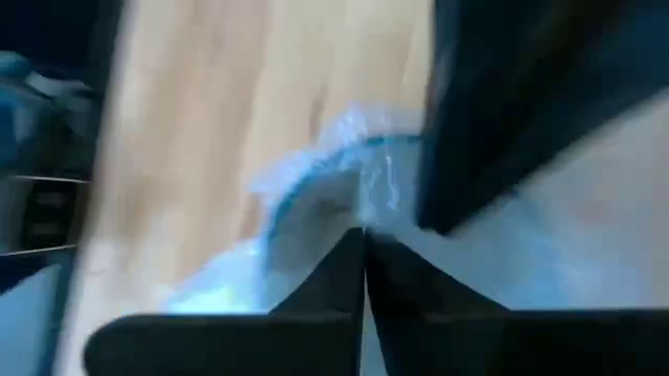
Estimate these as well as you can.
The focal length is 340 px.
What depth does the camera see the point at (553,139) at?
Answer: Roughly 2.8 inches.
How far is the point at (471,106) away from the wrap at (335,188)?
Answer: Roughly 5.4 inches.
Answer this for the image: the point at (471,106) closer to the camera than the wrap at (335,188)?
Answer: Yes.
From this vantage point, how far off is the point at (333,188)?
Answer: Roughly 7.9 inches.
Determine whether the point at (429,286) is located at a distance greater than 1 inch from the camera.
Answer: Yes.
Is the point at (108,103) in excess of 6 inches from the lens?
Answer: Yes.
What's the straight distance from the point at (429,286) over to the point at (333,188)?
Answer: Roughly 5.4 inches.
